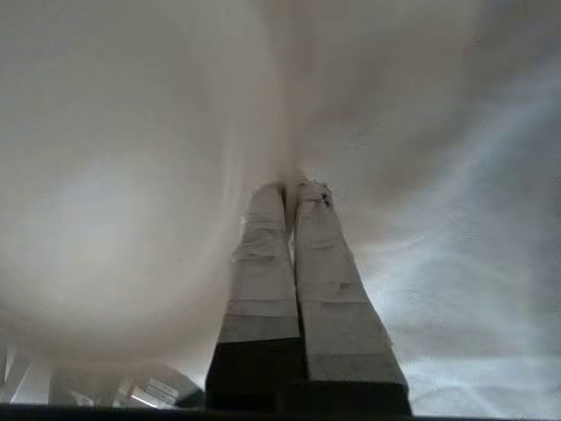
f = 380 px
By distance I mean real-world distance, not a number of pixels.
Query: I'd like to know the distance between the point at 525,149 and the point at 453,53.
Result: About 3.2cm
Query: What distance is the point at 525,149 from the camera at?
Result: About 10.4cm
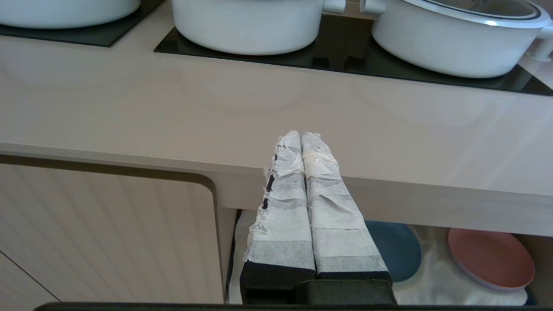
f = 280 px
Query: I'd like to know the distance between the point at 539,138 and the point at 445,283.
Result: About 42.6cm
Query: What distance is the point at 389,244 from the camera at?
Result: About 75.8cm
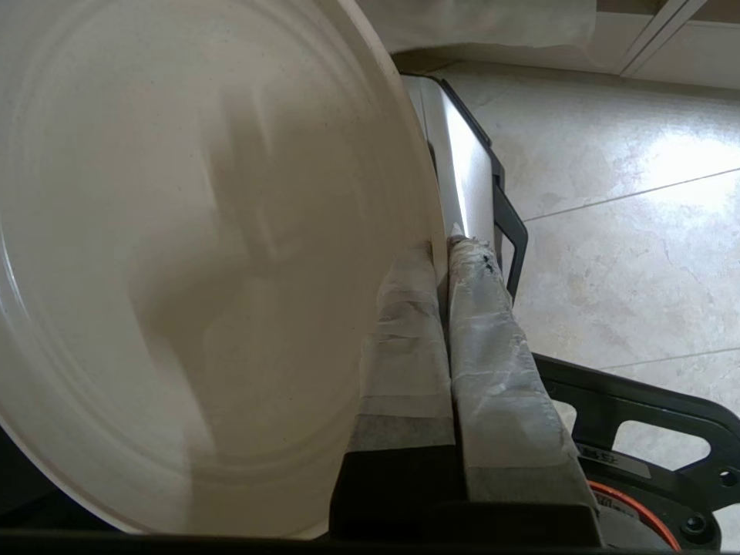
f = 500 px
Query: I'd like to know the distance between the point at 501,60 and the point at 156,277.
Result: About 85.0cm
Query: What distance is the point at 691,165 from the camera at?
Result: About 84.7cm
